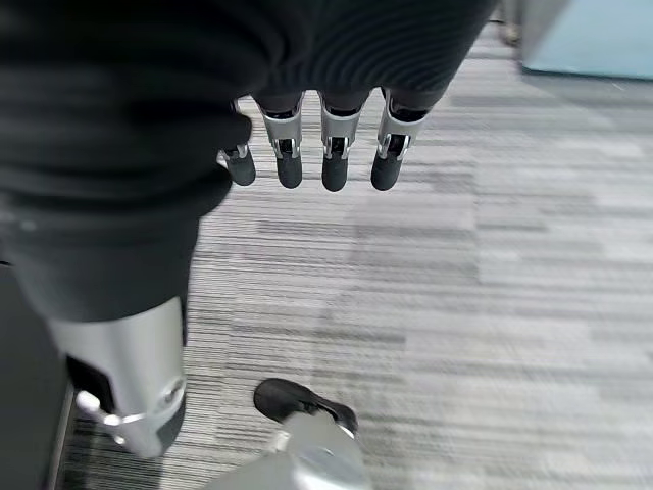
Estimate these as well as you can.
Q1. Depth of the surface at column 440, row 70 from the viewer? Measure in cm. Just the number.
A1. 7.7

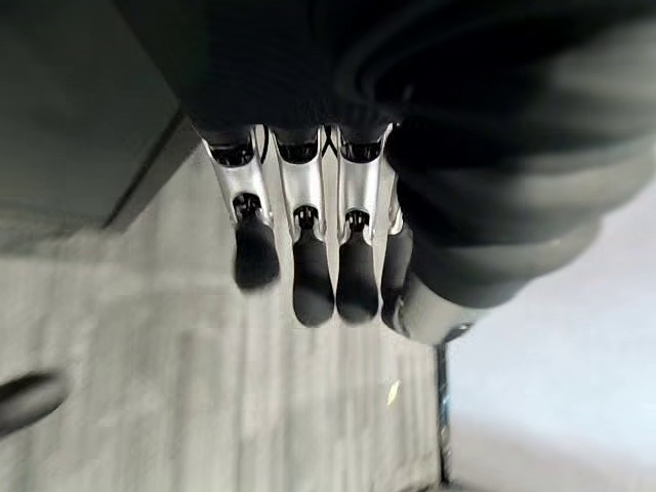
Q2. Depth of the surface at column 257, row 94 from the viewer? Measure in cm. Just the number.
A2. 7.6

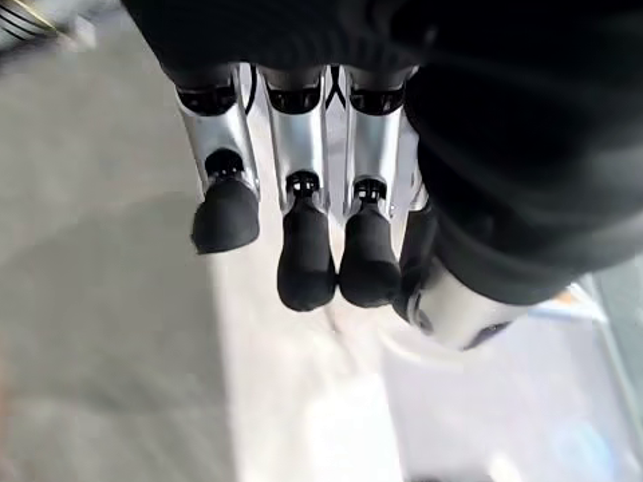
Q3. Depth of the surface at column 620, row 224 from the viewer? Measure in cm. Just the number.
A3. 6.1

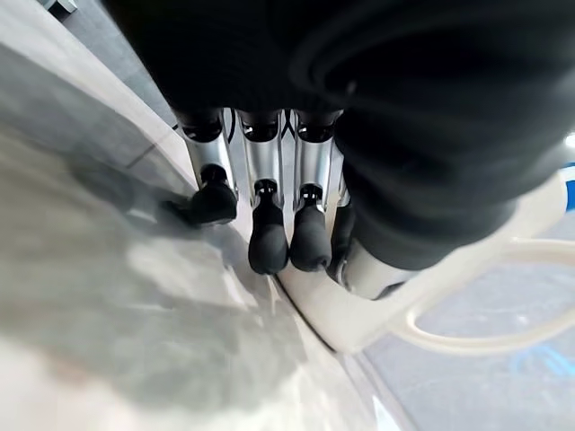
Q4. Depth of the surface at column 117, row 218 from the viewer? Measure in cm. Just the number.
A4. 9.4

